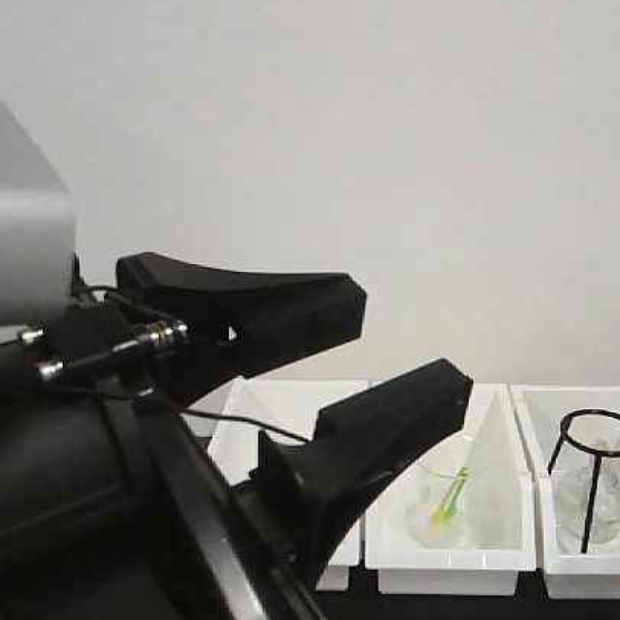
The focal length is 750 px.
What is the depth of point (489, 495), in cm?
83.4
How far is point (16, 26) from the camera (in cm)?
76.9
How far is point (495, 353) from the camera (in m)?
0.909
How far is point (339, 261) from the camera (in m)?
0.866
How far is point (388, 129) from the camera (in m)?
0.806
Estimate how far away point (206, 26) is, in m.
0.768
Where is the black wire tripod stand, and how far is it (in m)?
(564, 437), 0.862 m
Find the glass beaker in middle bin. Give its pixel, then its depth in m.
(452, 524), 0.805 m
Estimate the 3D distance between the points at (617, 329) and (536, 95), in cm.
29.0
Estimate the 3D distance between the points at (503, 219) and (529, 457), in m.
0.272
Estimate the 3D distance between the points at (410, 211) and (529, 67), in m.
0.194
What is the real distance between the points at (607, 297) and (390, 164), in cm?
29.5
